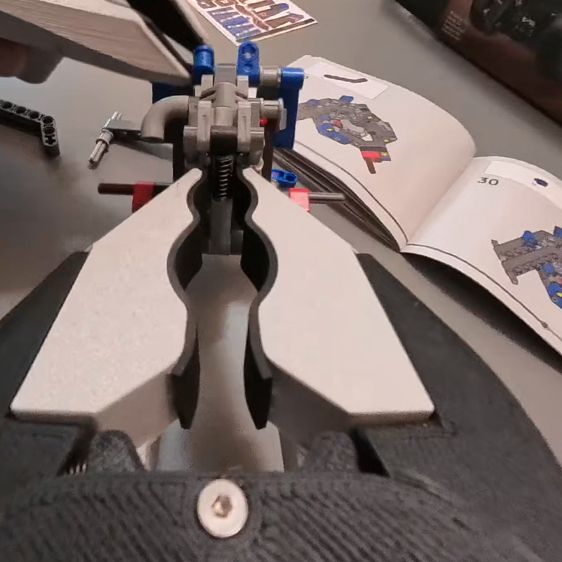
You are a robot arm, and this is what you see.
Q1. Length of the straight line joining the spot at pixel (455,396) and the half-built chassis near (228,117)? (in centimetres) Return JSON.
A1. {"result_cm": 9.5}

Q2. Length of the straight line joining the spot at pixel (354,154) and the spot at pixel (367,80)? (in centimetres) Return JSON.
A2. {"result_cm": 8.1}

Q3. Length of the straight line joining the spot at pixel (354,162) and the spot at pixel (7,249)? (in centimetres) Return JSON.
A3. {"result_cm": 17.7}

Q4. Length of the straight line joining the spot at pixel (227,119) and the spot at pixel (103,52)? (in centimetres) Return JSON.
A4. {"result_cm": 4.4}

Q5. farther from camera: the spot at pixel (367,80) than the half-built chassis near (228,117)? Return JSON.
A5. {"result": true}

